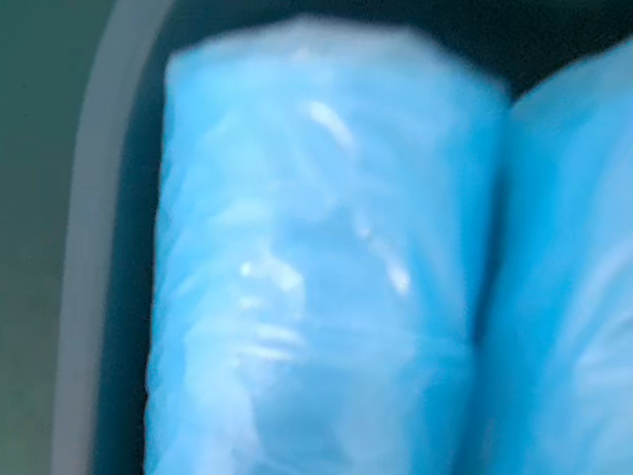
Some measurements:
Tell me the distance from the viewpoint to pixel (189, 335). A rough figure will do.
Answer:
9 centimeters
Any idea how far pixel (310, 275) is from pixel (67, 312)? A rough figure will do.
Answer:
4 centimeters
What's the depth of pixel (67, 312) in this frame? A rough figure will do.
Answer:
10 centimeters
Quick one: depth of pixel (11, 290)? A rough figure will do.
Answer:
18 centimeters
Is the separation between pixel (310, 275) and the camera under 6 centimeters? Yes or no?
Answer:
No
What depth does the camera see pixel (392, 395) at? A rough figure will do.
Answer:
8 centimeters
